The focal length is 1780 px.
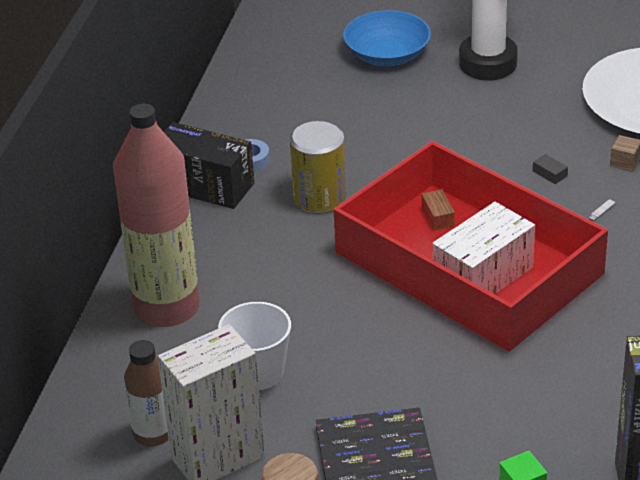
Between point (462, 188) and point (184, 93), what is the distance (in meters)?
0.63

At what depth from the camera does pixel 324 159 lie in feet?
7.92

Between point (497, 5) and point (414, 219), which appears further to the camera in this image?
point (497, 5)

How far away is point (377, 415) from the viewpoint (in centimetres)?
215.2

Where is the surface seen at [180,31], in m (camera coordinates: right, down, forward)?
(-0.222, -0.332, 2.842)

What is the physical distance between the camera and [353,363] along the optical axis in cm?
224.2

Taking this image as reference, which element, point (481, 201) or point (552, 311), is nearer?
point (552, 311)

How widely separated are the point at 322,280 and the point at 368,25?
588 millimetres

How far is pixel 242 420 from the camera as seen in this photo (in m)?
2.06

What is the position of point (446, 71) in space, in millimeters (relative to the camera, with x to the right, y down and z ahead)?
(194, -258, 2735)

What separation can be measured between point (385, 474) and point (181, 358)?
10.96 inches

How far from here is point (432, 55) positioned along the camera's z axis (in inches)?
109.08

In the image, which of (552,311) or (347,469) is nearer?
(347,469)

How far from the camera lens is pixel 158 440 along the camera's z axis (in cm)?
213.9

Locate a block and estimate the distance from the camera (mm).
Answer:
(438, 210), 2426 mm

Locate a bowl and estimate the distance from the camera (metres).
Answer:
(387,37), 2.803 metres

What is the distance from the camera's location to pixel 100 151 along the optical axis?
2537 mm

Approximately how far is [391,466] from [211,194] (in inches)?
22.56

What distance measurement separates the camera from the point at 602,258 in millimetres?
2331
